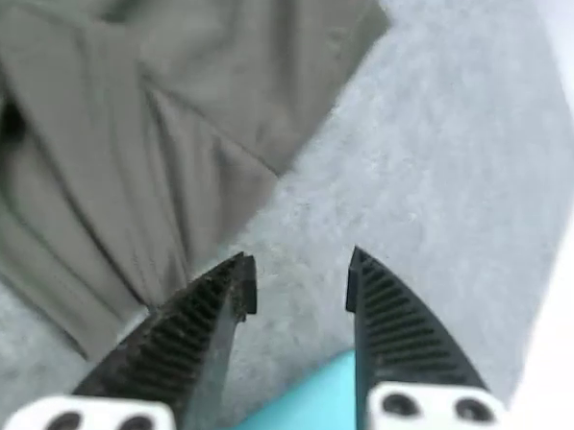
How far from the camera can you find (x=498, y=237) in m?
0.364

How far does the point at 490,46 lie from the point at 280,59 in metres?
0.216

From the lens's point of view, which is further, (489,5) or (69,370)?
(489,5)

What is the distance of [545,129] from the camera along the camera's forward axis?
41.4 centimetres

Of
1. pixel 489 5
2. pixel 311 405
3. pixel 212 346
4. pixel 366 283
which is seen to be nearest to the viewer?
pixel 212 346

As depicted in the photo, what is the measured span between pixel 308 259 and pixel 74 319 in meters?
0.120

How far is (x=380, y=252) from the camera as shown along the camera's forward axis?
0.279 meters

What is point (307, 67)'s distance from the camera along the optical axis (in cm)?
23.6

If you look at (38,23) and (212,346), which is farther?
(38,23)

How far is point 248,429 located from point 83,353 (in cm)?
9.0

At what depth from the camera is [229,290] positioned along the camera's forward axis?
0.375 ft

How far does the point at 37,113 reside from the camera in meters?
0.161

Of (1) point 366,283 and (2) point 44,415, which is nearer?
(2) point 44,415

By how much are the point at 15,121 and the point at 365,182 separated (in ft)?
0.604

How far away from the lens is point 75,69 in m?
0.168

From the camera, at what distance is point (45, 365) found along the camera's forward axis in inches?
6.50

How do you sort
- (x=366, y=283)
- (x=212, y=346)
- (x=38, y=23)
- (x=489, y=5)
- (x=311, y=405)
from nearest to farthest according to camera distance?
(x=212, y=346)
(x=366, y=283)
(x=38, y=23)
(x=311, y=405)
(x=489, y=5)

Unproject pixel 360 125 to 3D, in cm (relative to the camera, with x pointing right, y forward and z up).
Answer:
(4.4, 26.3, 5.4)

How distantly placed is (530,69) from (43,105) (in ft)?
1.295

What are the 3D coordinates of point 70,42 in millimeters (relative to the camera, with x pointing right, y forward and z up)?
(-83, 167, 66)

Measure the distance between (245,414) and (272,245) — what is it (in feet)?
0.284

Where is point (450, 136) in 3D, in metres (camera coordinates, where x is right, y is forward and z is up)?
(0.119, 0.318, 0.057)

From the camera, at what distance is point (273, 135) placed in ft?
0.741
